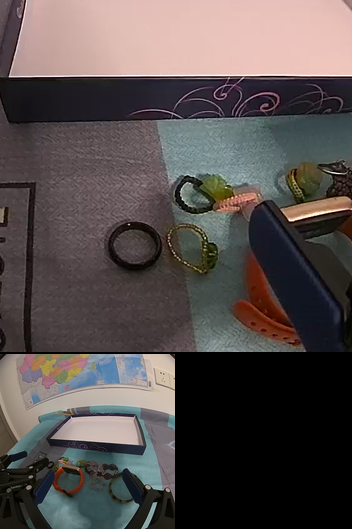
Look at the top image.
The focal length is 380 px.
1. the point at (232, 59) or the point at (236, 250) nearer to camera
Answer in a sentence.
When the point at (232, 59) and the point at (236, 250) are compared by distance to the camera, the closer is the point at (236, 250).
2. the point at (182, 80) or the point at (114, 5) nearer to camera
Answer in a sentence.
When the point at (182, 80) and the point at (114, 5) are compared by distance to the camera, the closer is the point at (182, 80).
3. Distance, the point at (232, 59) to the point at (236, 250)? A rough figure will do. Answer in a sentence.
From the point at (232, 59) to the point at (236, 250) it is 0.14 metres.
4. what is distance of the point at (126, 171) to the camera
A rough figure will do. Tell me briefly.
The depth of the point at (126, 171) is 0.19 metres.
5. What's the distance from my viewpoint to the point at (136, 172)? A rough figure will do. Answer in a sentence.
The point at (136, 172) lies at roughly 0.19 metres from the camera.
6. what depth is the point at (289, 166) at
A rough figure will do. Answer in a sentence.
The point at (289, 166) lies at roughly 0.20 metres from the camera.
